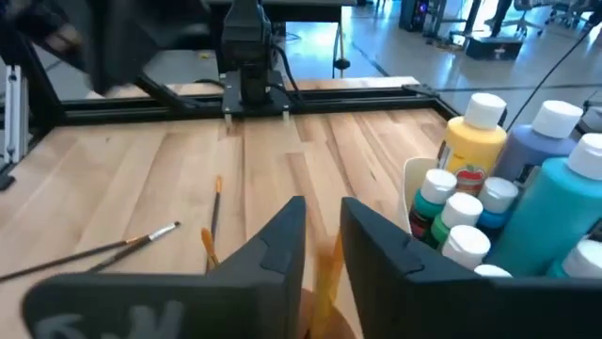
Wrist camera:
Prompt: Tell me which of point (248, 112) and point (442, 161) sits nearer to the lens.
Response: point (442, 161)

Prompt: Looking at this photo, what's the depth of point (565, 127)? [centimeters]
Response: around 24.3 cm

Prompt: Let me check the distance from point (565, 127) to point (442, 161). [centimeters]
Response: around 9.5 cm

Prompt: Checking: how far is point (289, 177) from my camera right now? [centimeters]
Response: around 43.7 cm

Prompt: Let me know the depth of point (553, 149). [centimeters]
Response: around 24.6 cm

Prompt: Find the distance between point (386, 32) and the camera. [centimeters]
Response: around 465.8 cm

